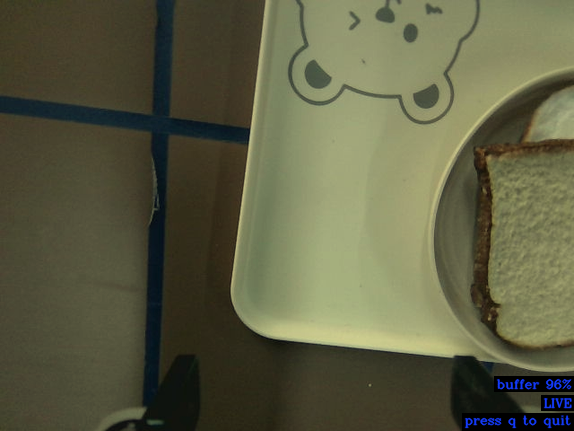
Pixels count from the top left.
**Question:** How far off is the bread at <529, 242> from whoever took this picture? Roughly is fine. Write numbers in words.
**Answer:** Twenty-five centimetres

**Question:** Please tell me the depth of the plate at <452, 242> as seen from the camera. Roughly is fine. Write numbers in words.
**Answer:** Twenty-eight centimetres

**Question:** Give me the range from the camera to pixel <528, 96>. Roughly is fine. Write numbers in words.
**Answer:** Twenty-five centimetres

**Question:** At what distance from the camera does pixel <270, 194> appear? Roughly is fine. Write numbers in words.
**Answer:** Twenty-six centimetres

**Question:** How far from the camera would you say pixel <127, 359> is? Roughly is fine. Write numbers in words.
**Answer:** Twenty-eight centimetres

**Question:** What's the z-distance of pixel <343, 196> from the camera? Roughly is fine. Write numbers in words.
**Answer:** Twenty-seven centimetres

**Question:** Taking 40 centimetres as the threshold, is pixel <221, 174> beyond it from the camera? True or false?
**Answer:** False

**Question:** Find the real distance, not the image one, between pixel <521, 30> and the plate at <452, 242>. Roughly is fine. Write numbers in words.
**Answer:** Fourteen centimetres

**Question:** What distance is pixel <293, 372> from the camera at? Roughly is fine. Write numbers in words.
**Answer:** Twenty-nine centimetres

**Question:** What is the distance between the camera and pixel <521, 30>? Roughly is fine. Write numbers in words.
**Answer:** Twenty-six centimetres

